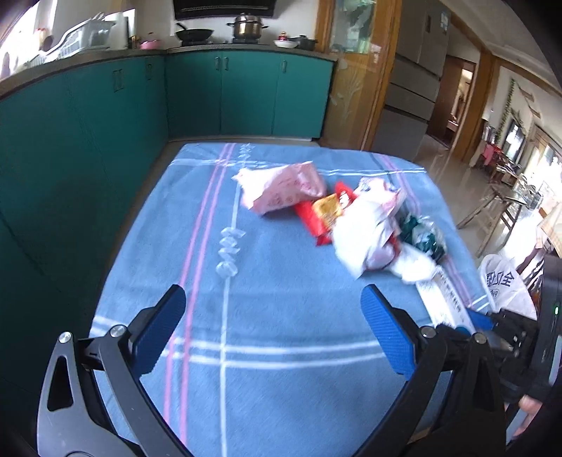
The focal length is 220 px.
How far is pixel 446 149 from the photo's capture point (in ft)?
9.69

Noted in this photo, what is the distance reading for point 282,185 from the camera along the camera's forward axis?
259 mm

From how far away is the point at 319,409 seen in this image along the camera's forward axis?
12.3 centimetres

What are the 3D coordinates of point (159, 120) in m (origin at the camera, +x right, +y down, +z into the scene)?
(-0.793, -0.748, 1.246)

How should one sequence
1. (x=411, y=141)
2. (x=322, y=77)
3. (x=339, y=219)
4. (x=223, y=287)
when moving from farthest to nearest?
(x=411, y=141) → (x=322, y=77) → (x=339, y=219) → (x=223, y=287)

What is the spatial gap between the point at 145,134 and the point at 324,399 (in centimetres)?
140.0

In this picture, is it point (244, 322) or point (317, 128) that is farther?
point (317, 128)

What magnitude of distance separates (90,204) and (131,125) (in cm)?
51.2

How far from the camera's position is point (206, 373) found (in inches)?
5.46

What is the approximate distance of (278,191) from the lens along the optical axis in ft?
0.85

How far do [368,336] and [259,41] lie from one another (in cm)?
204.2

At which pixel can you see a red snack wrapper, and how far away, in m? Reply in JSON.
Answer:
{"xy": [316, 218], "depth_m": 0.263}

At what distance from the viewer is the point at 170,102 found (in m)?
1.32

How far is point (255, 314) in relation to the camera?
0.18m

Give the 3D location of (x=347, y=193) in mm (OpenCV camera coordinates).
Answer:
(102, -43, 278)

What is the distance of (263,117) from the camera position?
157.3cm

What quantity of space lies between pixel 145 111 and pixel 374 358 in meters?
1.42

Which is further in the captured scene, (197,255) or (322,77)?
(322,77)
